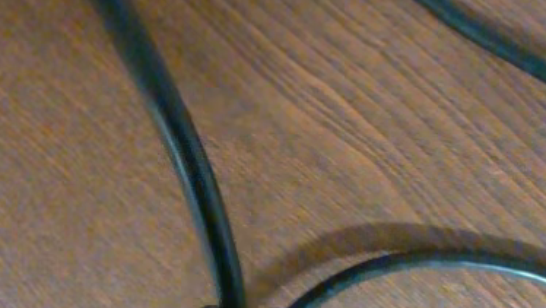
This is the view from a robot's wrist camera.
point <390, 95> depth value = 151 millimeters
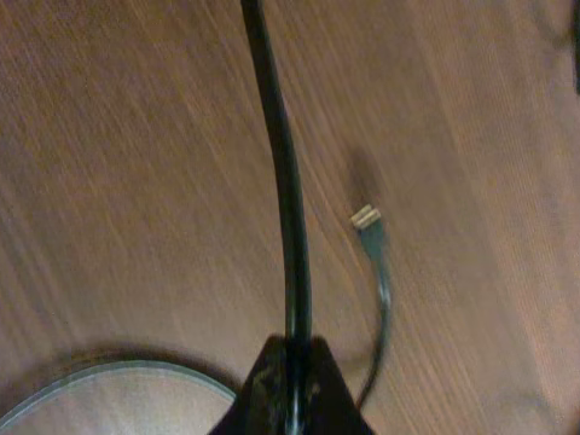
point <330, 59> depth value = 205 millimeters
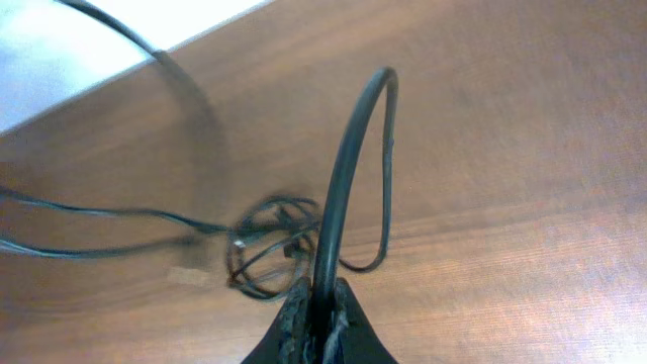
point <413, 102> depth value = 392 millimeters
